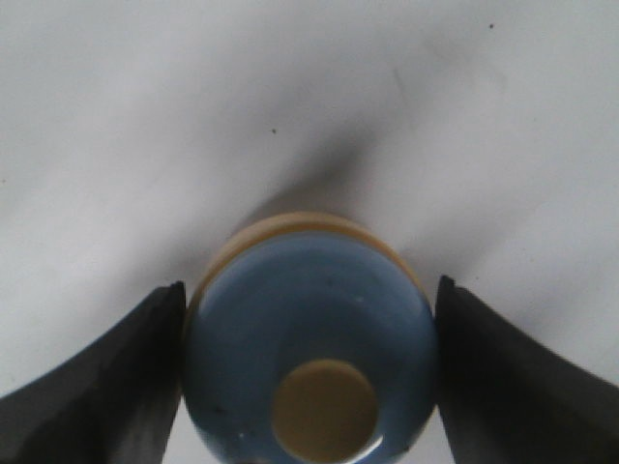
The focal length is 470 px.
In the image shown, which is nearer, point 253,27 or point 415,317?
point 415,317

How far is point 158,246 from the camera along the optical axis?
15.2 cm

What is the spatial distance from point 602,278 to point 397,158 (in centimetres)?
8.2

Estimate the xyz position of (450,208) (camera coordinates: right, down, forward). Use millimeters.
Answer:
(47, -1, 159)

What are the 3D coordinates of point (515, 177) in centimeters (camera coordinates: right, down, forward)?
(6.9, -1.1, 16.1)

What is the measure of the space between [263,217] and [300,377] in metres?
0.076

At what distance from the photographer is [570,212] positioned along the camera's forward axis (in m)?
0.162

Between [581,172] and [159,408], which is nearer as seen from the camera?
[159,408]

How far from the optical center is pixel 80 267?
0.150 metres

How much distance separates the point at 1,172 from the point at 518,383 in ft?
0.501

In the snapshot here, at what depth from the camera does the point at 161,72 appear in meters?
0.151

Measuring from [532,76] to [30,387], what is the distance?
0.536ft

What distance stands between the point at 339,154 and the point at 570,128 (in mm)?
79

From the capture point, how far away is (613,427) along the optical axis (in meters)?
0.064

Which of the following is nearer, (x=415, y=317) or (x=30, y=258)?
(x=415, y=317)

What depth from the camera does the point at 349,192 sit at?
15.6cm

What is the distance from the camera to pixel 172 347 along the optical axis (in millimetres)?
105

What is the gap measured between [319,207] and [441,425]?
0.274 ft

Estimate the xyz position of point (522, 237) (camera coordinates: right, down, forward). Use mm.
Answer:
(72, 9, 161)

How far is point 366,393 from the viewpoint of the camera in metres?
0.085

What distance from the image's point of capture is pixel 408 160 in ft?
0.518
